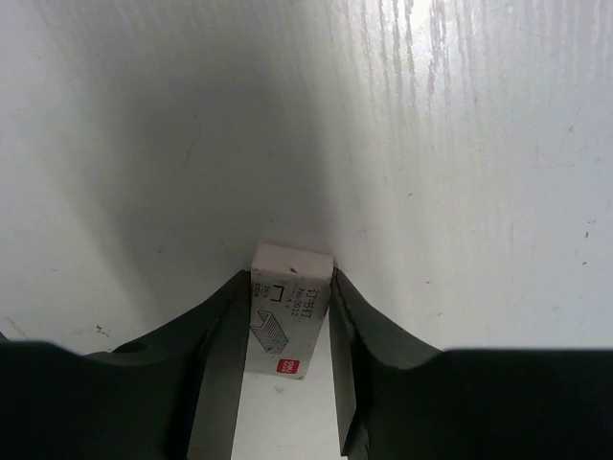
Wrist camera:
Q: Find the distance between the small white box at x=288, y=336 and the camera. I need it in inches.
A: 5.8 in.
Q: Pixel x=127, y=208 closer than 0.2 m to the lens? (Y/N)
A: Y.
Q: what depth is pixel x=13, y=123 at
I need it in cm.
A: 11.6 cm.
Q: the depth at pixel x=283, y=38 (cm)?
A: 10.5 cm.
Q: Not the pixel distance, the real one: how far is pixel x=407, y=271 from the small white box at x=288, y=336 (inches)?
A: 2.1 in.
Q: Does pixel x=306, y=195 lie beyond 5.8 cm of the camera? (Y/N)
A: Y.
